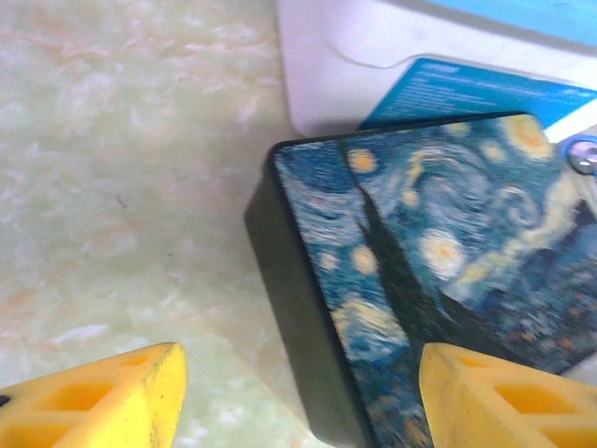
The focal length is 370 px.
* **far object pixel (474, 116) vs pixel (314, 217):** pixel (474, 116)
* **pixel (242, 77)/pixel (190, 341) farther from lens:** pixel (242, 77)
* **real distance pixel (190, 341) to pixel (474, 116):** 25.9 centimetres
